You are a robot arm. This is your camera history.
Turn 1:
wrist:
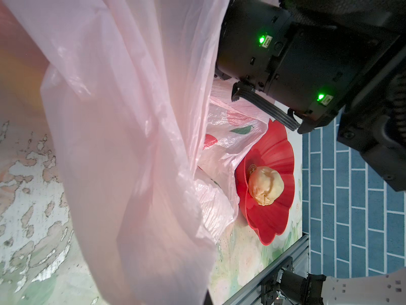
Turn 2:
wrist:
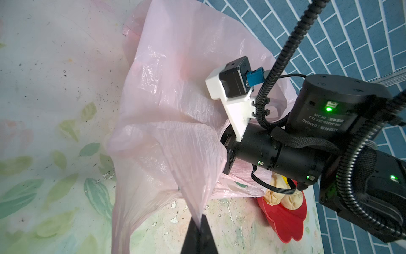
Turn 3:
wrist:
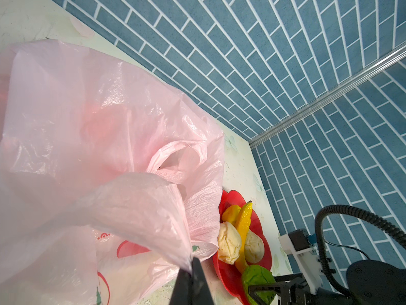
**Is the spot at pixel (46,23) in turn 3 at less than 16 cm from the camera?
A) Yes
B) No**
B

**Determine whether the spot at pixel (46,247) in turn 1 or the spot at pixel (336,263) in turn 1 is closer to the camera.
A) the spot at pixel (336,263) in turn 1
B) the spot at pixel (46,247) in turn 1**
B

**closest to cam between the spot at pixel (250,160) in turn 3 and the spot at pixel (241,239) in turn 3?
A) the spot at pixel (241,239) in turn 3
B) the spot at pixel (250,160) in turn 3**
A

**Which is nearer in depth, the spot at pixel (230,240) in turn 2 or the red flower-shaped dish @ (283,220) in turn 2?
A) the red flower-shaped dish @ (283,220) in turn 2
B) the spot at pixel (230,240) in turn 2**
B

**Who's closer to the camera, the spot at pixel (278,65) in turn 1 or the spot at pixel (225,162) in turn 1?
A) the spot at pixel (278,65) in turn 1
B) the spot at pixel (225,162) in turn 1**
A

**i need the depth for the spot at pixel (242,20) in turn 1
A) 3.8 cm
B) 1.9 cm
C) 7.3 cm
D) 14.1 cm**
D

